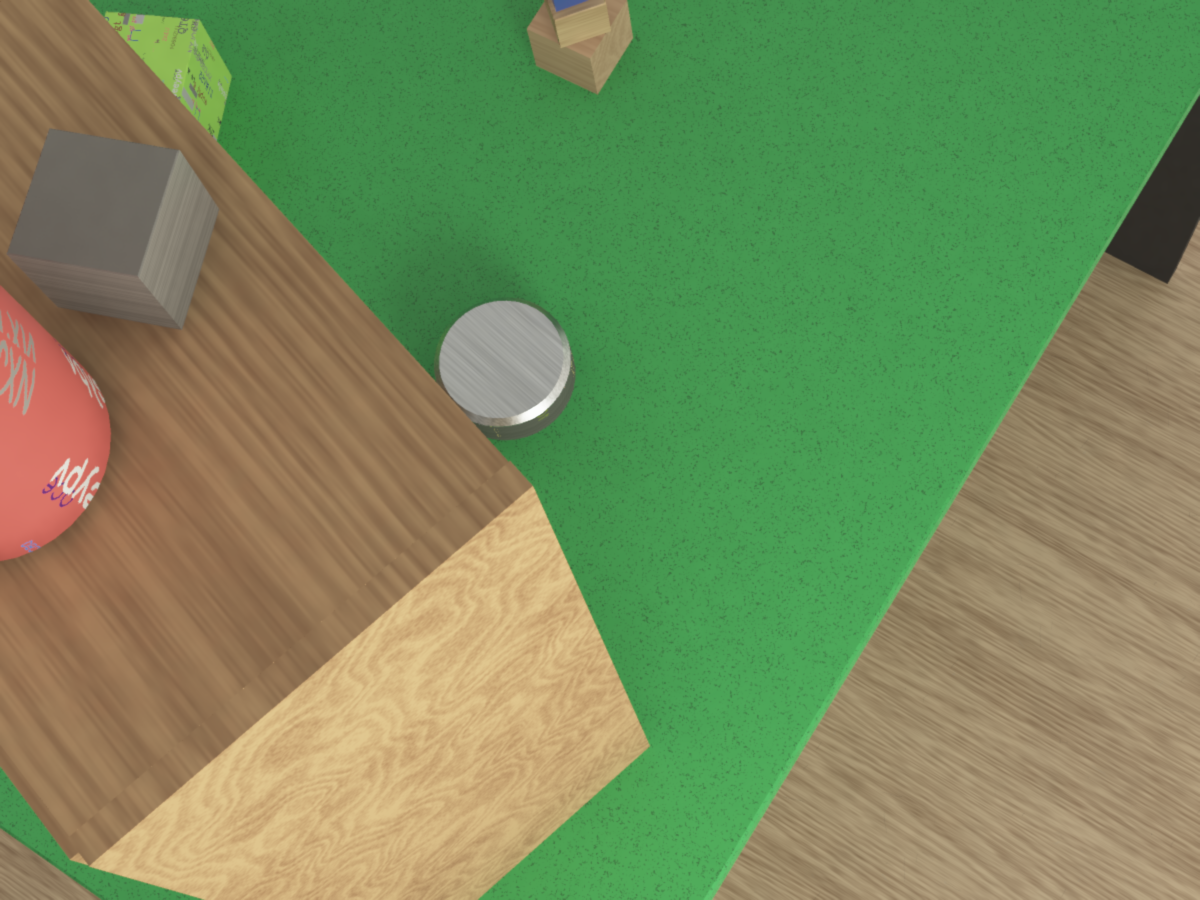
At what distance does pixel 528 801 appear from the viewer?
3.252ft

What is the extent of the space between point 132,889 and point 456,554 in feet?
1.963

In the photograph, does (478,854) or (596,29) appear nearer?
(478,854)

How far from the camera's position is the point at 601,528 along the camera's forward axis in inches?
45.70

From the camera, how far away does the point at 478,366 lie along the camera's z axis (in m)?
1.164

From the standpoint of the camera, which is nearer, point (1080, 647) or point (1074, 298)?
point (1074, 298)

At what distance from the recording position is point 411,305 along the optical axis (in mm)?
1219

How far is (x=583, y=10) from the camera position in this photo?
118.1 centimetres

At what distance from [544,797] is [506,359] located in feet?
0.937

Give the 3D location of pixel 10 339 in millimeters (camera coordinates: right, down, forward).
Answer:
(-171, -32, 552)

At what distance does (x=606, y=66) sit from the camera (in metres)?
1.243

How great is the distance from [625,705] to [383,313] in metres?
0.358

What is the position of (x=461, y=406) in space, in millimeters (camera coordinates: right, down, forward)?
(-84, -27, 1157)

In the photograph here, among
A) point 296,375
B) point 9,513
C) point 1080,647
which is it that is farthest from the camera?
point 1080,647

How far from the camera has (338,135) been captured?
1.263 metres

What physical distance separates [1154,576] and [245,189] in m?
1.559

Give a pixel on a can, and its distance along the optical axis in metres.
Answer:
(506, 367), 1.162 metres

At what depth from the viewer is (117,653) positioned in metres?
0.615
